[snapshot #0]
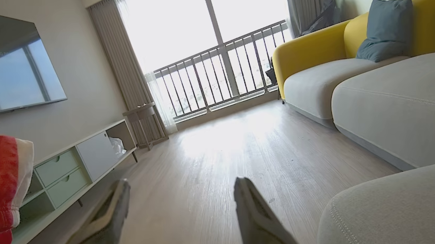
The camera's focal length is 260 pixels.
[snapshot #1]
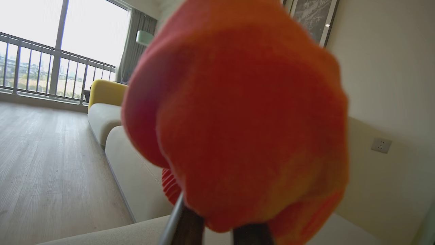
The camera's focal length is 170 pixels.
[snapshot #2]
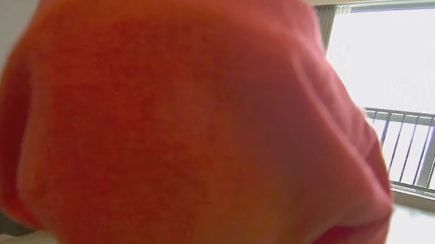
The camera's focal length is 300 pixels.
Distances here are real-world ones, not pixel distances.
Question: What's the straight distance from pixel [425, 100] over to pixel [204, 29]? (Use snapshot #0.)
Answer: About 9.1 feet

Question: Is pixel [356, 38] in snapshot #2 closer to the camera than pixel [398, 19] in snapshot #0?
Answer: Nope

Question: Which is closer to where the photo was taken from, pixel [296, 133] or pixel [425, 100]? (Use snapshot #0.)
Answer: Pixel [425, 100]

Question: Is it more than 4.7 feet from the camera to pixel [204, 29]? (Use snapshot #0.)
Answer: Yep

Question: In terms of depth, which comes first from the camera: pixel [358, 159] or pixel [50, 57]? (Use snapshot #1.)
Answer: Pixel [358, 159]

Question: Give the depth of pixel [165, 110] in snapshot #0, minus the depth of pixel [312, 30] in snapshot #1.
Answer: 7.0 feet

